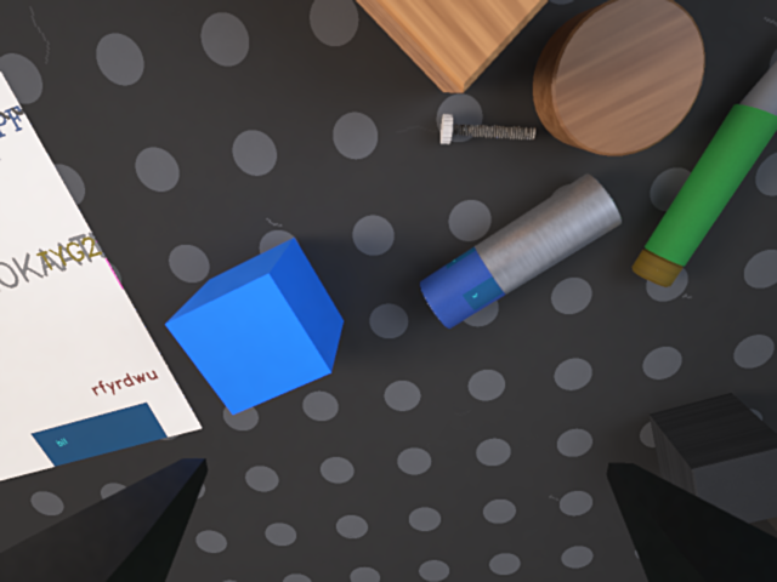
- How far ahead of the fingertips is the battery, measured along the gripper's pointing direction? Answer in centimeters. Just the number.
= 7.6
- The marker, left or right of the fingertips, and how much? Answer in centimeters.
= right 10.2
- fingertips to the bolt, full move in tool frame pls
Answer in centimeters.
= right 2.5, then up 6.3, then forward 9.0
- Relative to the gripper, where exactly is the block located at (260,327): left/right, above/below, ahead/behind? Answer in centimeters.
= left 4.7, then up 0.5, then forward 5.6
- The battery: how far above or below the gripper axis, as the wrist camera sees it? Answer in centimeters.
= up 2.5
